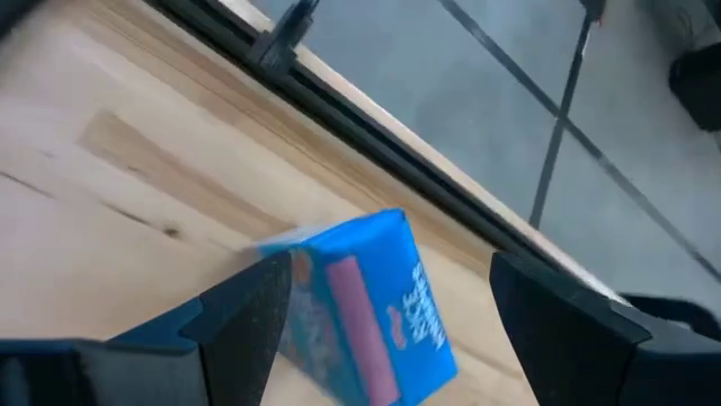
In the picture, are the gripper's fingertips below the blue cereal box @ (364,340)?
no
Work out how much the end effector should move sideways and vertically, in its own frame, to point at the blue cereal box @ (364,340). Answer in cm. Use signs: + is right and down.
[-0.9, 3.0]
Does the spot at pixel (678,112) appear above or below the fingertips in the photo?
above
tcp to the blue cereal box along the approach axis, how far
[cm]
0.5
